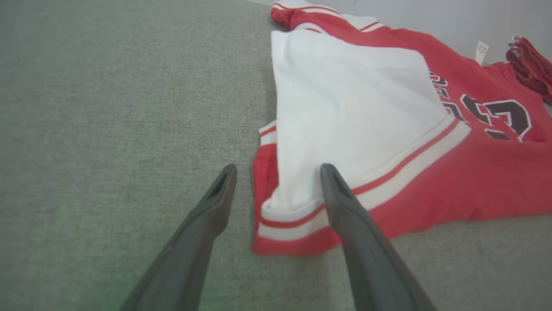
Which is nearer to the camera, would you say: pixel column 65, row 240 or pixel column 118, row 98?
pixel column 65, row 240
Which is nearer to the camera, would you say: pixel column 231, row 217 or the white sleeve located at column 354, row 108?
pixel column 231, row 217
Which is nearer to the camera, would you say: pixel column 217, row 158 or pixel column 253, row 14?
pixel column 217, row 158
